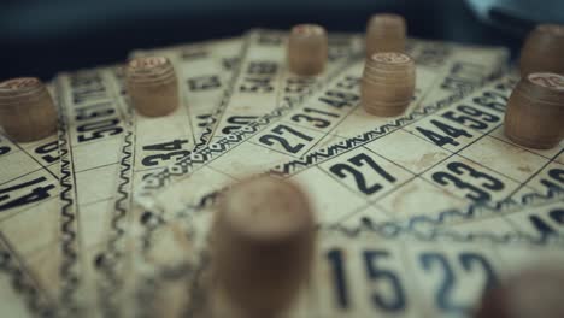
Q: Can you tell how far the wooden bingo chip at pixel (387,83) is from the camera?
A: 0.201 metres
Q: What distance separates the point at (165,89) from the camera?
A: 0.210 metres
Q: Which is at less depth: the point at (345,266) or the point at (477,128)?
A: the point at (345,266)
Q: camera to the point at (134,152) distance pls
A: 0.193 metres
